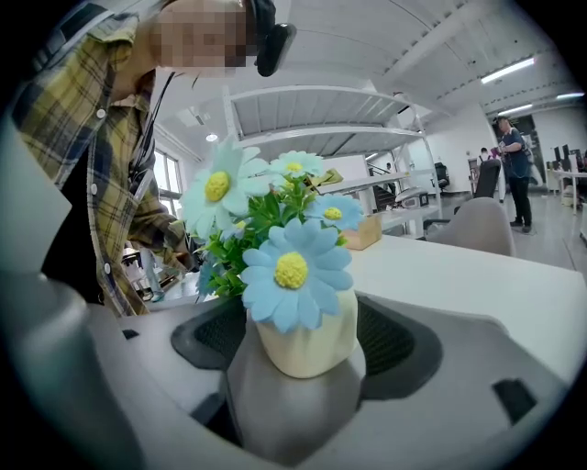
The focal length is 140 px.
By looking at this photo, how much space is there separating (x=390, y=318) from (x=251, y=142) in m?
1.01

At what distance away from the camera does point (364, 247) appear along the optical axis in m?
0.38

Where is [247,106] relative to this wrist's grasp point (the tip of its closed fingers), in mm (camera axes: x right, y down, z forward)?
(-404, -1061, 758)

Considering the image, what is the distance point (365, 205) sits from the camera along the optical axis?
142.00 inches

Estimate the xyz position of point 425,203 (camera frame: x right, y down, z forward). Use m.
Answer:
(1.469, -0.312, 1.258)

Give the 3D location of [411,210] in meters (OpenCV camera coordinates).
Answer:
(1.224, -0.212, 1.249)

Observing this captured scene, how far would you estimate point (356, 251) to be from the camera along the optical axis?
1.241ft

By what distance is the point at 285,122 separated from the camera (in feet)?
4.12

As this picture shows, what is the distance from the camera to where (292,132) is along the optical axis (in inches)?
32.67

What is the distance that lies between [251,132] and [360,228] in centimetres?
153.8

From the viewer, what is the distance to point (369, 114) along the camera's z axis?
1.29m

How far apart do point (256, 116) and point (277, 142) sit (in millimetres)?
517

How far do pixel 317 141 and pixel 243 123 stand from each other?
73.6 cm

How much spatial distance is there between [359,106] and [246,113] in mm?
1181

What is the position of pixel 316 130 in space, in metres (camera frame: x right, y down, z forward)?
(0.135, -0.709, 0.862)

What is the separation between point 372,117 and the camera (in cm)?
138.1

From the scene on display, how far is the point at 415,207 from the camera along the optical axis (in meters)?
1.27

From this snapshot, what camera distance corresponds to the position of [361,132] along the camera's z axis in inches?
36.97

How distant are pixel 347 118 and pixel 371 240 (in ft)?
5.72
